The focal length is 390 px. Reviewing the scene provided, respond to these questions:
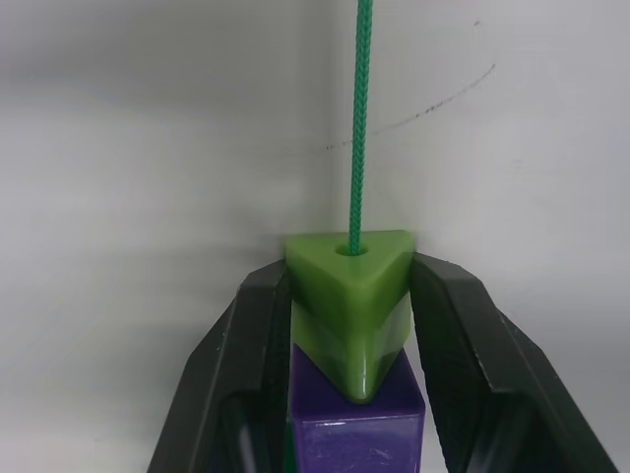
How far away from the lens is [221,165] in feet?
0.305

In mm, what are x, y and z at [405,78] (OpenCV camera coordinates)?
(19, -34, 84)

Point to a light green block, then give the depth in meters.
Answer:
(350, 297), 0.078 meters

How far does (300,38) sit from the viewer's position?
8.0cm

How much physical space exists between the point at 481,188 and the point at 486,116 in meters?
0.017

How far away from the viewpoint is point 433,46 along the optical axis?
0.080 metres

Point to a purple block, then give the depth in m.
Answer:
(354, 413), 0.086 m

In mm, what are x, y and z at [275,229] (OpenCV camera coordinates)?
(-10, -2, 99)

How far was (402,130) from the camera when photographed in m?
0.089

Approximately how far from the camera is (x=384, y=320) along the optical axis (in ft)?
0.281

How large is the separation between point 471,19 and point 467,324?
61 mm

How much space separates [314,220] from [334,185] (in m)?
0.010

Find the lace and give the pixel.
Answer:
(358, 127)

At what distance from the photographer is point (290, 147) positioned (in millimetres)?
91

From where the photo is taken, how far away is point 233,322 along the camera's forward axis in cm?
6.7

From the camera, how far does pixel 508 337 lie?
0.209 ft
